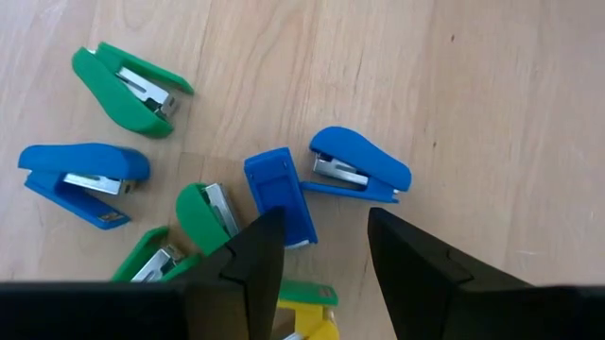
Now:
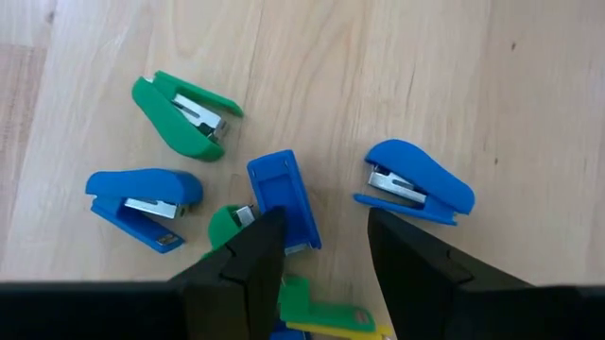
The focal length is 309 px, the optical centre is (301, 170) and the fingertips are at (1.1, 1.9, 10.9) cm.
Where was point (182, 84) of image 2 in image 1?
[129, 57]
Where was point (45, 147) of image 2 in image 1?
out of view
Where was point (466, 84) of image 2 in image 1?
[409, 72]
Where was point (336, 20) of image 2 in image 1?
[288, 3]
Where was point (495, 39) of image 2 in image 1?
[437, 31]
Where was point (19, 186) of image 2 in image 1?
out of view
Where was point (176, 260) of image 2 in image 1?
[120, 237]
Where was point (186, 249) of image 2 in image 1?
[132, 227]
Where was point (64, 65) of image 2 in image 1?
out of view
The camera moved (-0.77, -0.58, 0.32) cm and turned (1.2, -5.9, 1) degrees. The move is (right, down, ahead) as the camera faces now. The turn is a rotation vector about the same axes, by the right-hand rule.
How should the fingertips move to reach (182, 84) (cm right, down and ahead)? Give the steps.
In image 1: (129, 57)
Lens distortion: small, but the shift is too small to rely on once the turn is undone
Estimated depth: about 11.5 cm
Right of the camera = (x - centre x) * depth / focal length = (182 - 301) * 11.5 / 309 = -4.4 cm
Down from the camera = (y - centre y) * depth / focal length = (84 - 170) * 11.5 / 309 = -3.2 cm
From the fingertips = (right, down, depth) - fingertips = (-4.4, -3.2, 11.5) - (1.1, 1.9, 10.9) = (-5.5, -5.1, 0.6) cm
Between the fingers? no
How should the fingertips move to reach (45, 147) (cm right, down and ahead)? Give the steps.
In image 1: out of view, so can't triangulate
Estimated depth: about 13.3 cm
Right of the camera: about -11.2 cm
Down from the camera: about -1.0 cm
From the fingertips = (right, down, depth) - fingertips = (-11.2, -1.0, 13.3) - (1.1, 1.9, 10.9) = (-12.3, -2.9, 2.4) cm
Between the fingers? no
